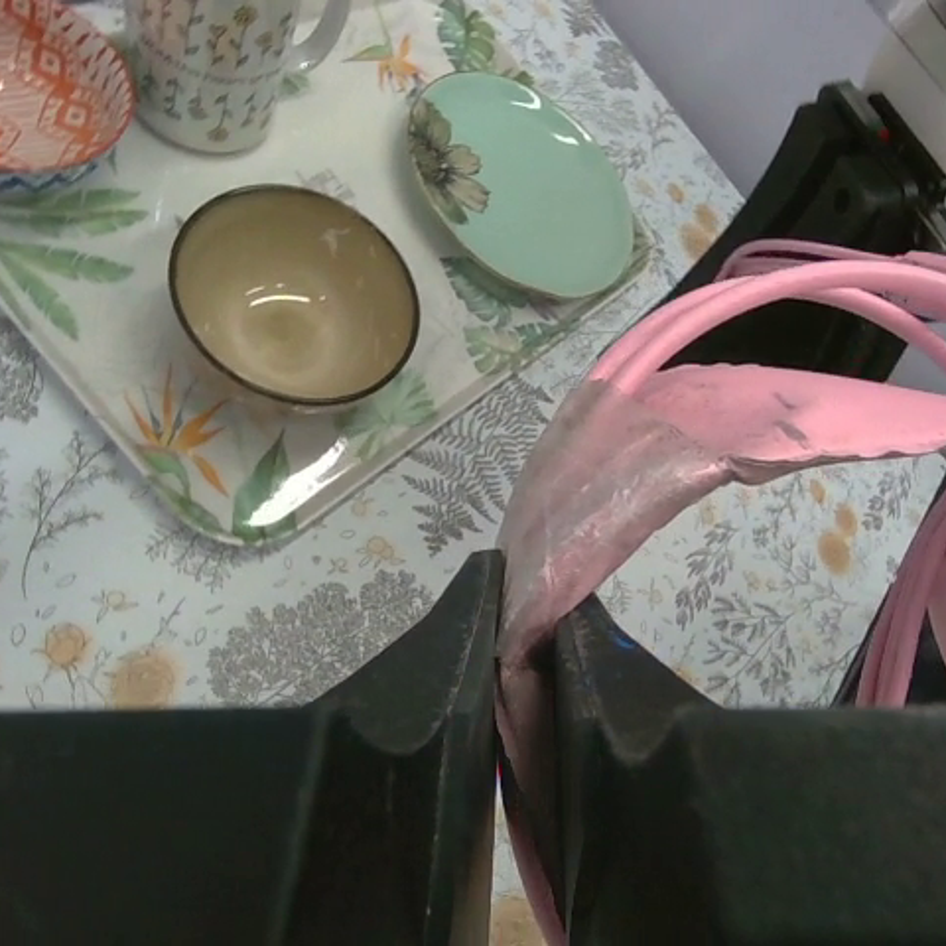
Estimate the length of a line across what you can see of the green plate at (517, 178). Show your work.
Real span ≈ 19.9 cm
Opposite edges: (441, 78), (602, 289)
Span in the image = √((602 - 441)² + (289 - 78)²) = 265 px
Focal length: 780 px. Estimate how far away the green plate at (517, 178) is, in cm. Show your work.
Distance = focal length × real span / span in the image = 780 × 19.9 / 265 = 58.6 cm
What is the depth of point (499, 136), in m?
0.60
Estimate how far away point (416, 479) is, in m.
0.49
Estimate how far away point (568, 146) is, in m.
0.64
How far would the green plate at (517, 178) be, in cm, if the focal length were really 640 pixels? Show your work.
Distance = focal length × real span / span in the image = 640 × 19.9 / 265 = 48.1 cm
